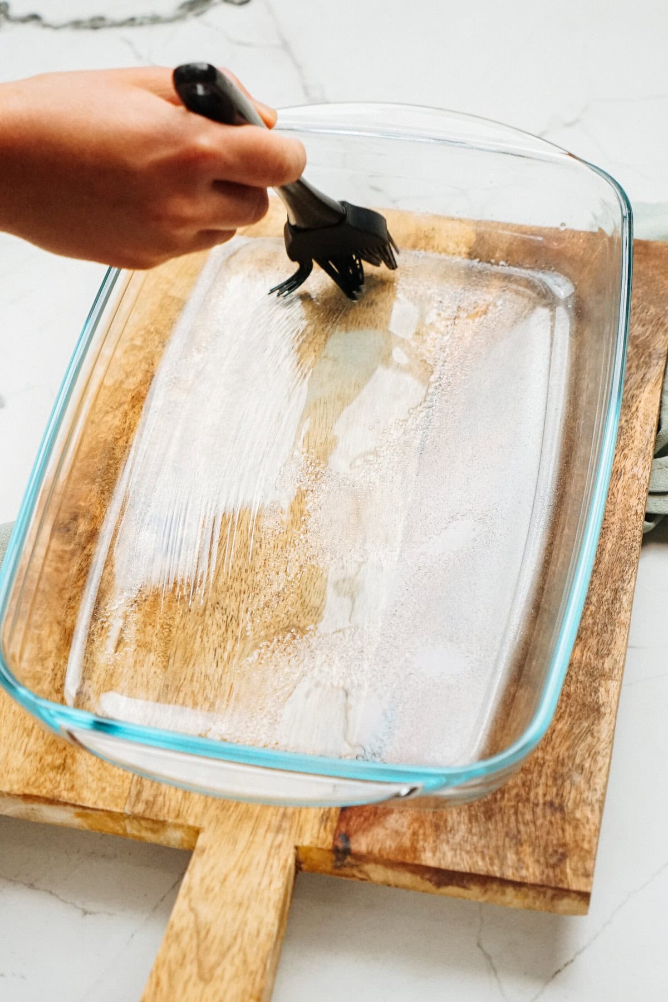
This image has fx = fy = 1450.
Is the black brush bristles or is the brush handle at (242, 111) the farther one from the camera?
The black brush bristles is further away.
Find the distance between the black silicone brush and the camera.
Maybe 30.6 inches.
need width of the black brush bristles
Close to 2.2 inches.
